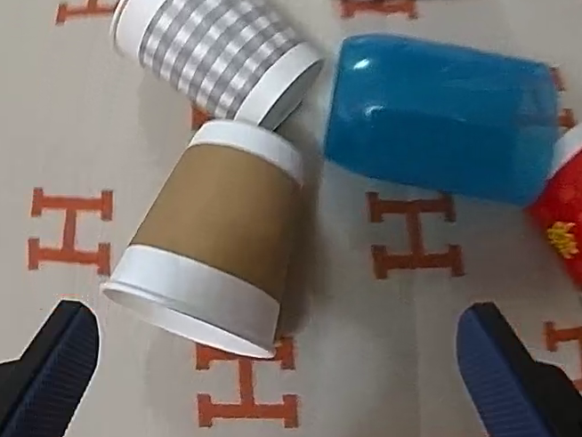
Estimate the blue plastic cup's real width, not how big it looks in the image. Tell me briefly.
Side to side, the width of the blue plastic cup is about 68 millimetres.
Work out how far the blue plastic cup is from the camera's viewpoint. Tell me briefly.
The camera is separated from the blue plastic cup by 231 millimetres.
